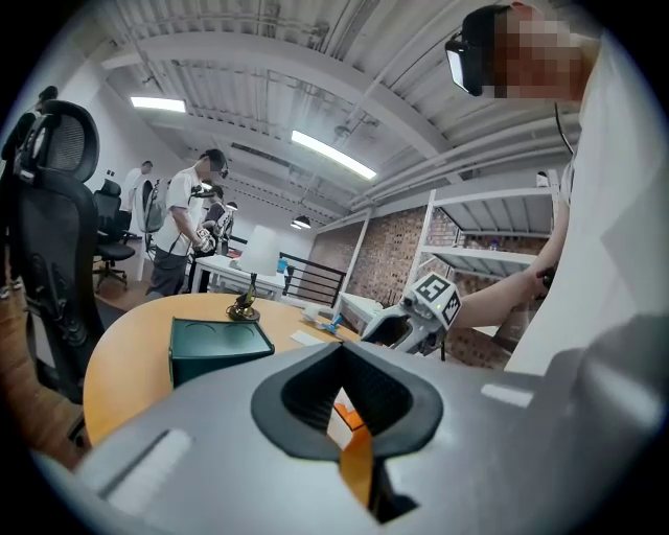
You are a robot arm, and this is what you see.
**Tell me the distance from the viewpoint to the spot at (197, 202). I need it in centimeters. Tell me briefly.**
Approximately 100 cm.

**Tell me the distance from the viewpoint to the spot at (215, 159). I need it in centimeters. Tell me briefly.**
Approximately 90 cm.

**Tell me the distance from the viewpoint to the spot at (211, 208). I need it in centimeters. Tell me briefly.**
Approximately 149 cm.

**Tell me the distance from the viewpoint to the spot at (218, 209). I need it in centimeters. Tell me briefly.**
Approximately 153 cm.

